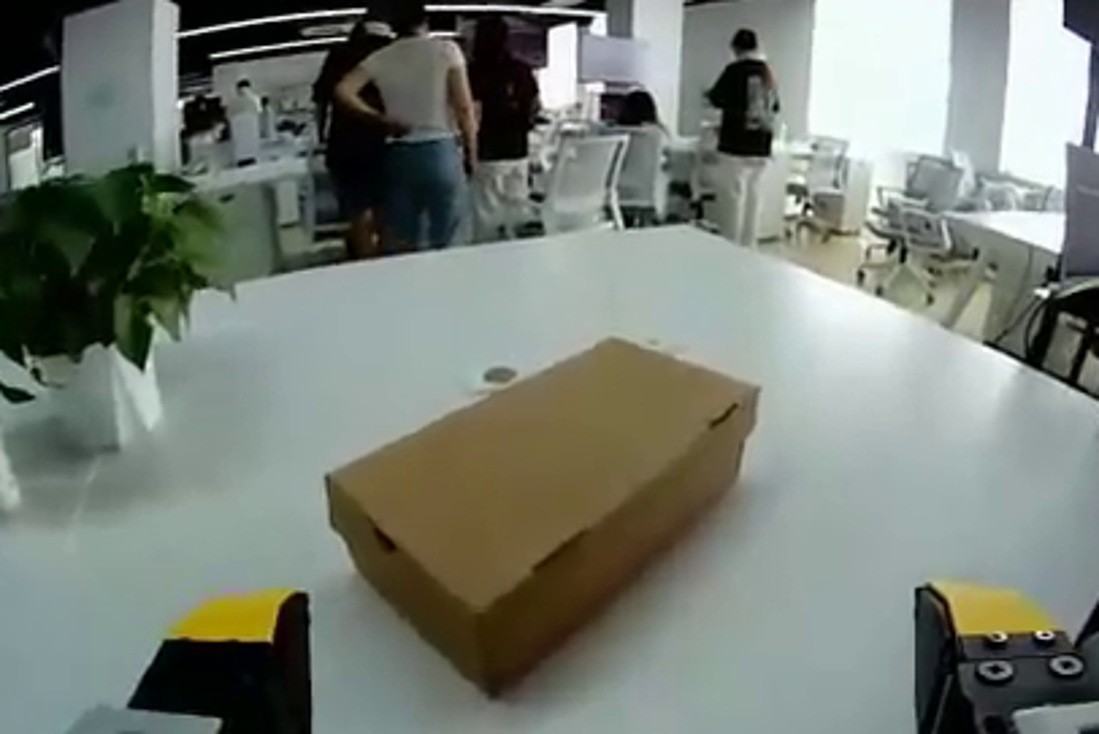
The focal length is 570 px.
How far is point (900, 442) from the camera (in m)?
0.55
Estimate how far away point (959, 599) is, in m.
0.09
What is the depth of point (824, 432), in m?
0.56
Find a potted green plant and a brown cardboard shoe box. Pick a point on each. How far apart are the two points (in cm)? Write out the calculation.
Potted green plant: pixel (147, 242), depth ≈ 43.8 cm
Brown cardboard shoe box: pixel (521, 510), depth ≈ 31.6 cm
Difference across the image ≈ 47.4 cm
Depth difference = 43.8 - 31.6 = 12.2 cm
Distance = √(difference across the image² + depth difference²) = √(47.4² + 12.2²) = 48.9 cm
